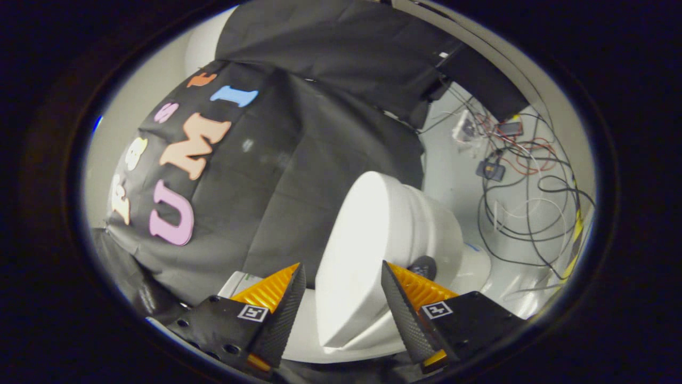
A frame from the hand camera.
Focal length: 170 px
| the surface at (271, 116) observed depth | 739 mm |
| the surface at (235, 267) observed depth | 587 mm |
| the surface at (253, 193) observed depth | 672 mm |
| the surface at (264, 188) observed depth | 695 mm |
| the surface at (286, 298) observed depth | 86 mm |
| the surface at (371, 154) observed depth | 861 mm |
